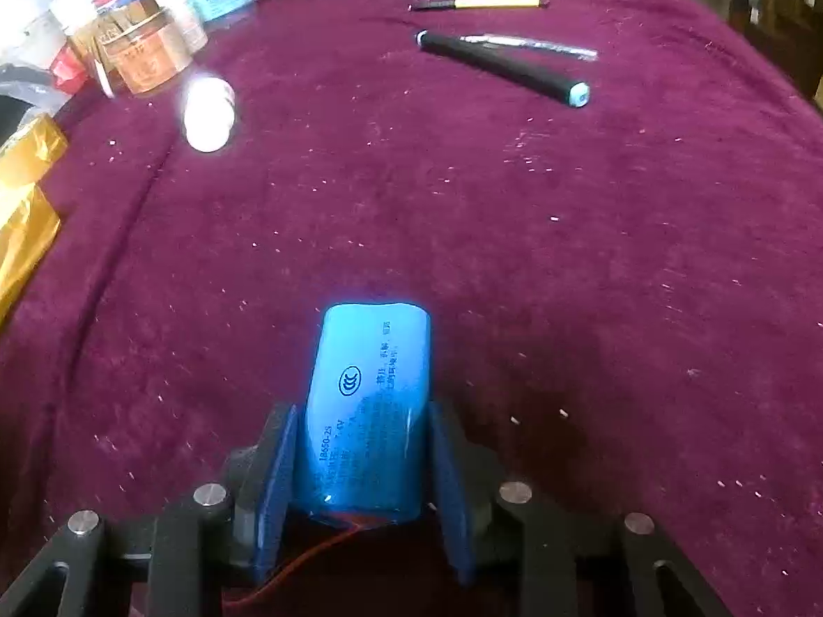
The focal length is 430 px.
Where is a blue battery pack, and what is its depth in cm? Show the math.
Position in the image: (368, 413)
Endpoints: (305, 407), (426, 414)
Size in pixels = sqrt((426 - 305)**2 + (414 - 407)**2) = 121 px
Actual size ~ 3.4 cm
Distance = focal length * actual size / size in pixels = 430 * 3.4 / 121 = 12.1 cm
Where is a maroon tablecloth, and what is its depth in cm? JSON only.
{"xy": [562, 253], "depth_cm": 15.1}
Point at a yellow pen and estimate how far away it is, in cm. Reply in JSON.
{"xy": [482, 3], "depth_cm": 32.5}
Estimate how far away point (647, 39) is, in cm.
24.4
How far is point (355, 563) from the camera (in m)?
0.107
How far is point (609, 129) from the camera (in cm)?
18.6
